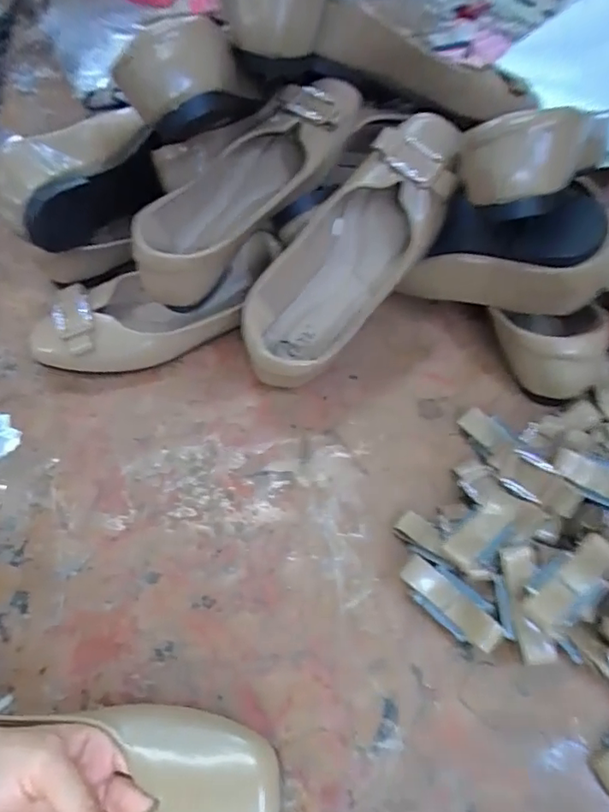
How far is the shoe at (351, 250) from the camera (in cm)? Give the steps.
Edges: (456, 128), (253, 370)
Physical size parallel to the image plane ≈ 24.2 cm
Apparent size = sqrt((456 - 253)^2 + (370 - 128)^2) = 316 px
Focal length ≈ 540 px
Depth = focal length * physical size / apparent size = 540 * 24.2 / 316 = 41.4 cm
